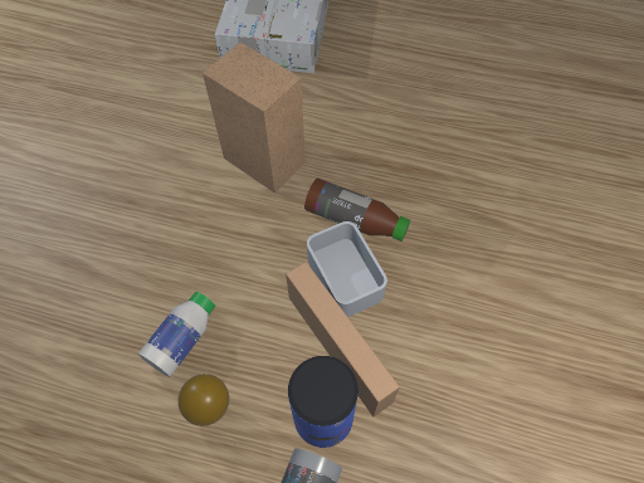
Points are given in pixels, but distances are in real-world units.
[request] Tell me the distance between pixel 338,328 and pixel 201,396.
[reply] 15.9 cm.
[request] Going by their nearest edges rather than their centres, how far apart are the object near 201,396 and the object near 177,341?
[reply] 2.3 cm.
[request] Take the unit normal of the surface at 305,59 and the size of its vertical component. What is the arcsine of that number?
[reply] 0°.
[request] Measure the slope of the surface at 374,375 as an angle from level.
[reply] 0°.
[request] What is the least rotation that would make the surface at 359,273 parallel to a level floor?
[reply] 0°.
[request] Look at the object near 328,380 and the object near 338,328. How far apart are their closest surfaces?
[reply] 1.3 cm.
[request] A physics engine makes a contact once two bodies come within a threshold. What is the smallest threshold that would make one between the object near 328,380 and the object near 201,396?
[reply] 7.0 cm.
